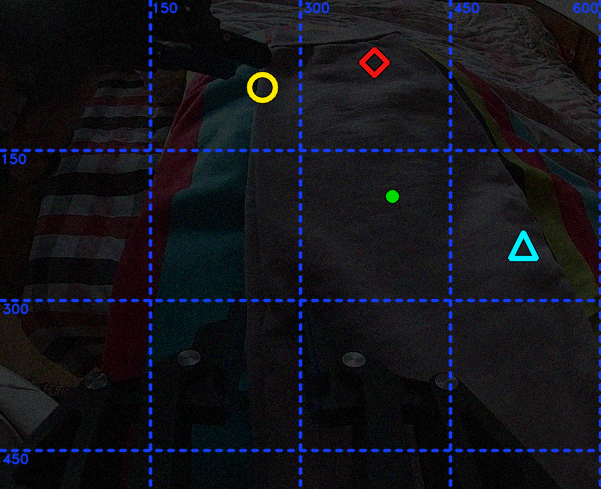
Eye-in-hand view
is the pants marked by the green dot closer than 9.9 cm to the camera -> nope
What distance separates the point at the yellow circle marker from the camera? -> The depth is 21.9 cm.
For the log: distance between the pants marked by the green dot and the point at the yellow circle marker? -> Around 13.8 cm, point to point.
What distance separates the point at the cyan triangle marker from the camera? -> About 15.8 cm from the camera.
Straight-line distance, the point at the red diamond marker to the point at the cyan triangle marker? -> It's about 19.8 cm.
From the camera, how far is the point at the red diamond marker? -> Maybe 23.4 cm.
